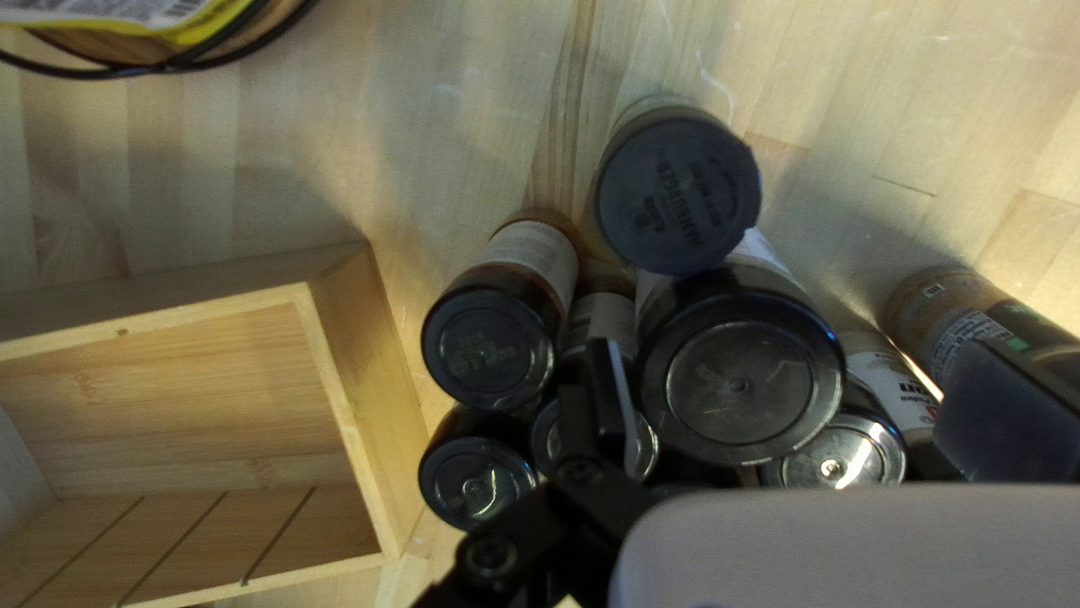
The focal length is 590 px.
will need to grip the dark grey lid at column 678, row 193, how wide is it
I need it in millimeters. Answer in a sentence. To grasp the dark grey lid at column 678, row 193, the gripper must open about 41 millimeters.
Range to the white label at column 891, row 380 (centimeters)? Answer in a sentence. Measured from the camera, the white label at column 891, row 380 is 23.2 centimeters away.
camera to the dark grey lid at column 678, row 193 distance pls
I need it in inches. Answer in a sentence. The dark grey lid at column 678, row 193 is at a depth of 6.0 inches.
